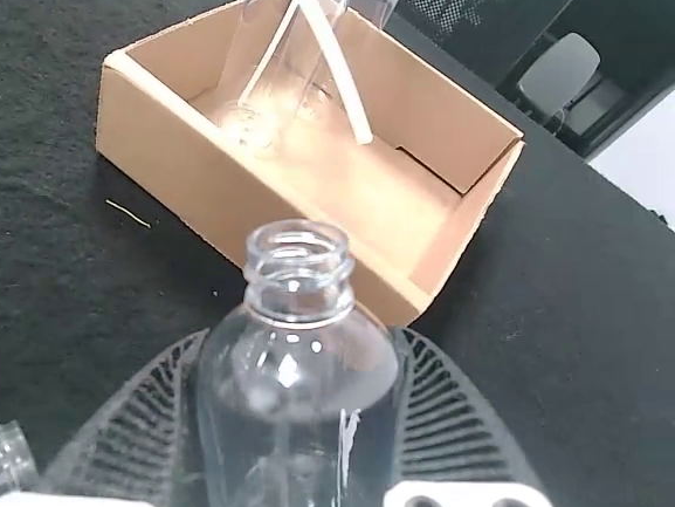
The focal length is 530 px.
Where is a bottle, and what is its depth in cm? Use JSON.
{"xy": [298, 369], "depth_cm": 11.9}
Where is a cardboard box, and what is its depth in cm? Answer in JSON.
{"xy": [411, 194], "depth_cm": 29.3}
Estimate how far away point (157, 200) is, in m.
0.23
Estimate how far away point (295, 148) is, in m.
0.28
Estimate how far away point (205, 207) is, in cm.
21.1
